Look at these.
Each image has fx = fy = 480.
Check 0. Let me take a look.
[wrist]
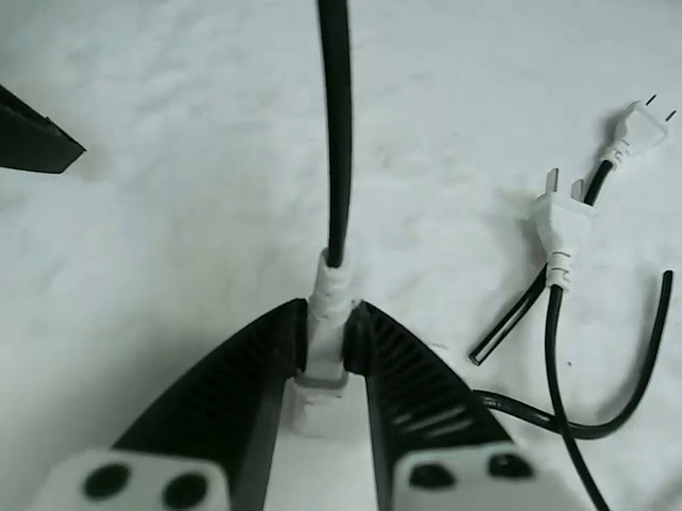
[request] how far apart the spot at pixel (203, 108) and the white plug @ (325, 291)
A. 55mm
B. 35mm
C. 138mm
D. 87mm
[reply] C
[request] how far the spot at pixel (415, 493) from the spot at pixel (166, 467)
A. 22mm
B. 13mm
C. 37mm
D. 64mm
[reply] C
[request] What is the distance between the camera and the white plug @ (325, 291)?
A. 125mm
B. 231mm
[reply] A
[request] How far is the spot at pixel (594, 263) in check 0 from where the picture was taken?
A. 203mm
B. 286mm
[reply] A
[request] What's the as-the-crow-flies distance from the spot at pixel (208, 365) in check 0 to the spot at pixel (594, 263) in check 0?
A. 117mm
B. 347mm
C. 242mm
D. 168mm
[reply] D
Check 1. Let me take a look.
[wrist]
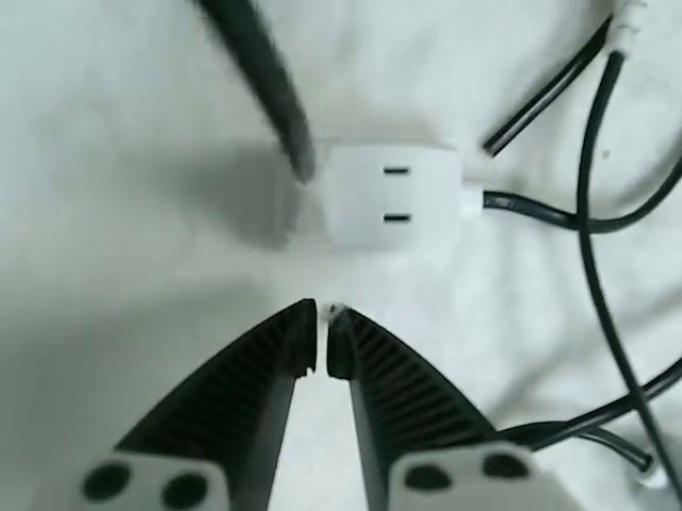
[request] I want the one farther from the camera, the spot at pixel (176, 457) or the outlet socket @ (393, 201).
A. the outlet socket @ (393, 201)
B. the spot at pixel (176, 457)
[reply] A
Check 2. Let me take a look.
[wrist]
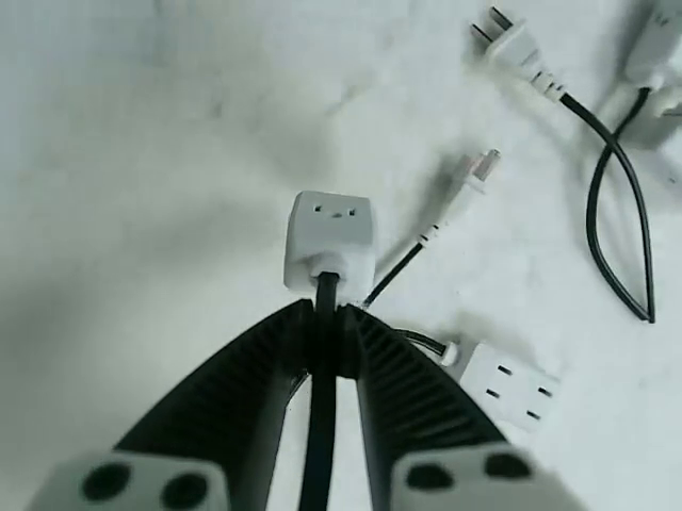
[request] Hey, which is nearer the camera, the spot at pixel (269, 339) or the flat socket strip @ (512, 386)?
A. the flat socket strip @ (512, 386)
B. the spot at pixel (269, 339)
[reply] B
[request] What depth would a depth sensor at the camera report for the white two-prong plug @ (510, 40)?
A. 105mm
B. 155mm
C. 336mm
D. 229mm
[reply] D
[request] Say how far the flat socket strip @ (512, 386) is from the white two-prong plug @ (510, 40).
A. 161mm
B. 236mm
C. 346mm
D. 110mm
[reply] A
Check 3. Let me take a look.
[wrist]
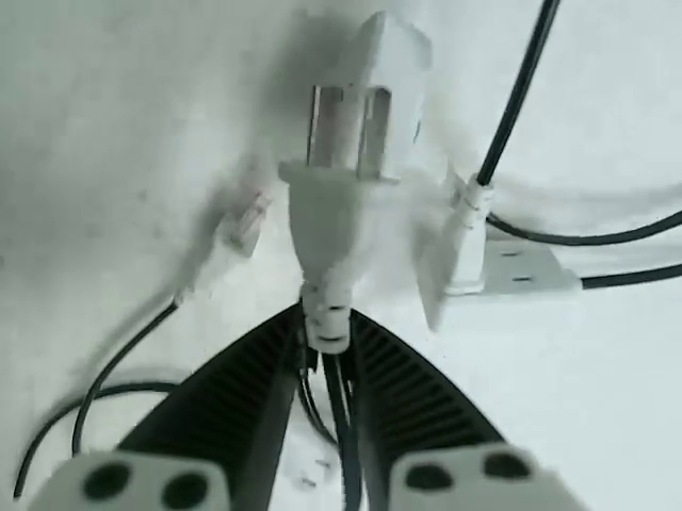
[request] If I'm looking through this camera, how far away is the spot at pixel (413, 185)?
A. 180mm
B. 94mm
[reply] A
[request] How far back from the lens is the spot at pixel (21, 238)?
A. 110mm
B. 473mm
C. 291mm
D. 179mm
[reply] D
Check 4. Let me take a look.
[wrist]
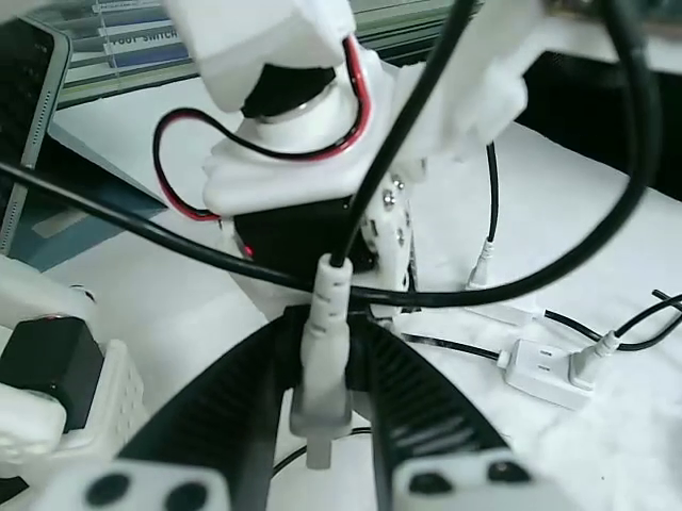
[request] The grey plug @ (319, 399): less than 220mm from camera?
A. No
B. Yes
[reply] B
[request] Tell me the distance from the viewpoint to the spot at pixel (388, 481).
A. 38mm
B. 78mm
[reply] B
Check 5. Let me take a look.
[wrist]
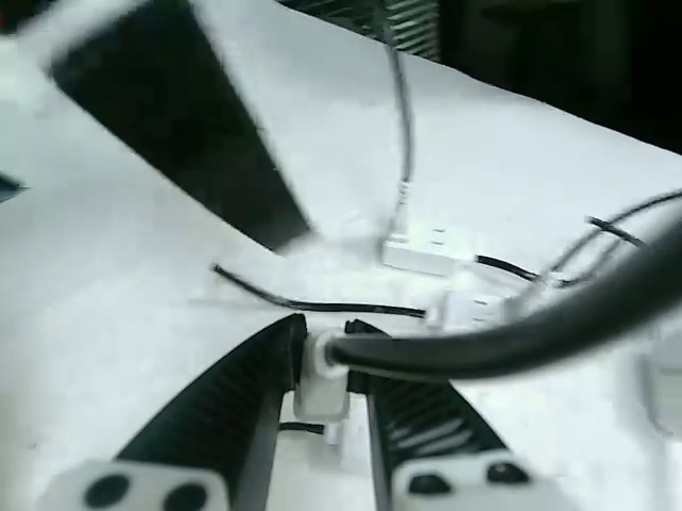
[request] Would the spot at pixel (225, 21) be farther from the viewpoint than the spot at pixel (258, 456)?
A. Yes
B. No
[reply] A
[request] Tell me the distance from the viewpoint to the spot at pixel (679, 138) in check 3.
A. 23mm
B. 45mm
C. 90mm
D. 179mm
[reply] D
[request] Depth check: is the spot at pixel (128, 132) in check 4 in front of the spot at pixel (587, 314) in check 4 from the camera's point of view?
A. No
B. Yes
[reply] A
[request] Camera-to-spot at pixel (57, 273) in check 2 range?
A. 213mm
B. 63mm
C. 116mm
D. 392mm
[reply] A
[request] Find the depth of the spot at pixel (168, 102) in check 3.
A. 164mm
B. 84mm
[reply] A
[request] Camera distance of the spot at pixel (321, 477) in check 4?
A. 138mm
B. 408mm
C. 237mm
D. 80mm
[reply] C
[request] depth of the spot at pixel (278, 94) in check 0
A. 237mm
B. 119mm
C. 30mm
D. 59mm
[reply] A
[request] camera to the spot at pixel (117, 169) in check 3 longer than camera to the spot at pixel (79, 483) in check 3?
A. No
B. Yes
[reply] B
